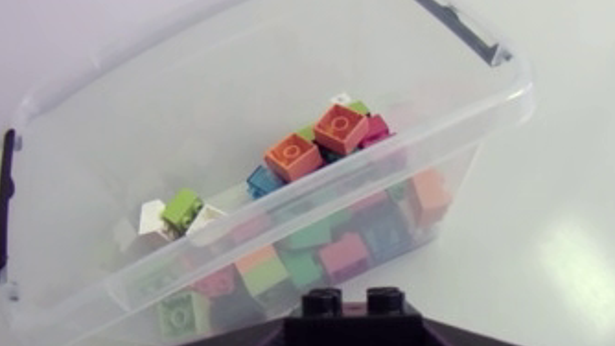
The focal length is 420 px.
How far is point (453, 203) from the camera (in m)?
0.345
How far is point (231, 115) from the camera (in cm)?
31.6
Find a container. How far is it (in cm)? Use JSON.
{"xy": [336, 28], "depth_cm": 29.7}
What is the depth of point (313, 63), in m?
0.315
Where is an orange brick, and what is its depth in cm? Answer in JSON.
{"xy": [293, 155], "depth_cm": 32.3}
